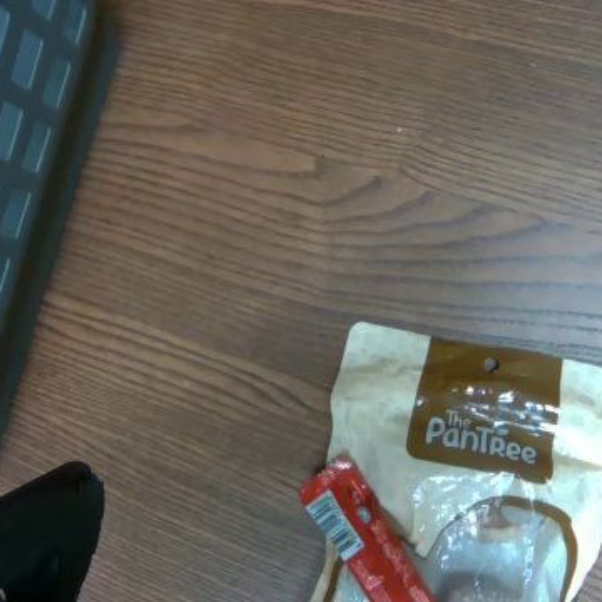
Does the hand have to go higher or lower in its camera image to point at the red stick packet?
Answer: down
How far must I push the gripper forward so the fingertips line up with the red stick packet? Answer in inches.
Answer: around 5.3 in
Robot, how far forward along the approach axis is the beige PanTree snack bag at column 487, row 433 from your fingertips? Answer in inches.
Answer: around 5.8 in
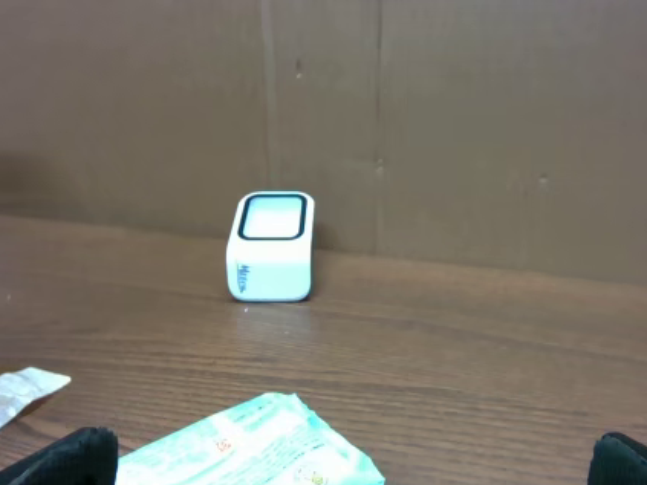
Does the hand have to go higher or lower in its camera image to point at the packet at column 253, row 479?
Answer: down
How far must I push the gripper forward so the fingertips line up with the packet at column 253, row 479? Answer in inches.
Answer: around 2.6 in
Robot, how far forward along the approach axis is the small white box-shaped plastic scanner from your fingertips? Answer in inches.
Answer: around 16.3 in
